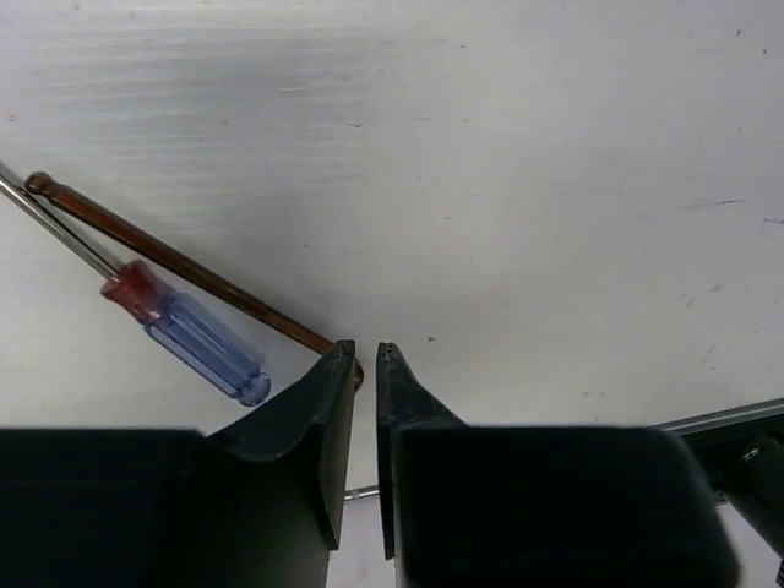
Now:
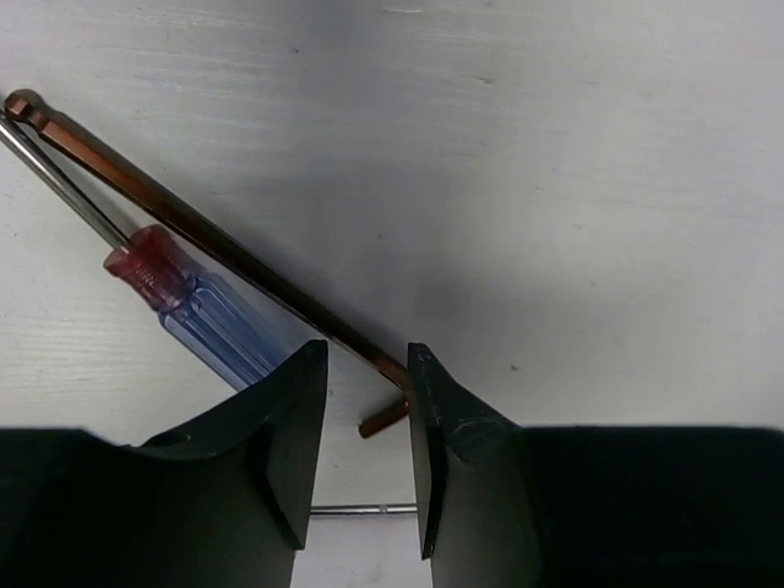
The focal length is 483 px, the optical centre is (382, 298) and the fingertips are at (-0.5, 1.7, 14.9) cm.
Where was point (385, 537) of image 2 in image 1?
[362, 526]
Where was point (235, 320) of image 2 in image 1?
[205, 325]
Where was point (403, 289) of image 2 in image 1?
[330, 283]
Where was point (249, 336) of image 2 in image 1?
[217, 336]
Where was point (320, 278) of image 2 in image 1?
[264, 283]
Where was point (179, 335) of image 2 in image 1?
[161, 340]
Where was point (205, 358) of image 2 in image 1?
[183, 357]
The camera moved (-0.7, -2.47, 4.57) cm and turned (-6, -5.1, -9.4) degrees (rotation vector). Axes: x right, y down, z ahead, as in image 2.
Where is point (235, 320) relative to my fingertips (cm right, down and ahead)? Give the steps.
Same point in image 1: (205, 325)
Lens distortion: small
With the camera's turn undone = (205, 325) rotated by (6, 5.1, 9.4) degrees = (254, 249)
Parallax in y = 249 - 320 = -71 px
Pixels from centre = 249 - 298 = -49 px
Depth = (focal length * move down - pixels from centre * move ahead) / parallax = (483 * (-2.47) - (-49) * 4.57) / (-71) = (-1193.01 - (-223.93)) / (-71) = -969.08 / (-71) = 13.6 cm
Right of the camera = (x - centre x) * depth / focal length = (235 - 382) * 13.6 / 483 = -4.1 cm
Down from the camera = (y - centre y) * depth / focal length = (320 - 298) * 13.6 / 483 = 0.6 cm
Offset = (right, down, depth) - fingertips = (-4.1, 0.6, 13.6) - (-0.5, 1.7, 14.9) = (-3.6, -1.1, -1.3) cm
Is that point where the fingertips would close? maybe
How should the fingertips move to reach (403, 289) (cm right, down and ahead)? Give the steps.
Same point in image 1: (330, 283)
Lens distortion: small
With the camera's turn undone = (330, 283) rotated by (6, 5.1, 9.4) degrees = (380, 228)
Parallax in y = 228 - 289 = -61 px
Pixels from centre = 228 - 298 = -70 px
Depth = (focal length * move down - pixels from centre * move ahead) / parallax = (483 * (-2.47) - (-70) * 4.57) / (-61) = (-1193.01 - (-319.9)) / (-61) = -873.11 / (-61) = 14.3 cm
Right of the camera = (x - centre x) * depth / focal length = (403 - 382) * 14.3 / 483 = 0.6 cm
Down from the camera = (y - centre y) * depth / focal length = (289 - 298) * 14.3 / 483 = -0.3 cm
Offset = (right, down, depth) - fingertips = (0.6, -0.3, 14.3) - (-0.5, 1.7, 14.9) = (1.1, -2.0, -0.6) cm
Is that point where the fingertips would close? maybe
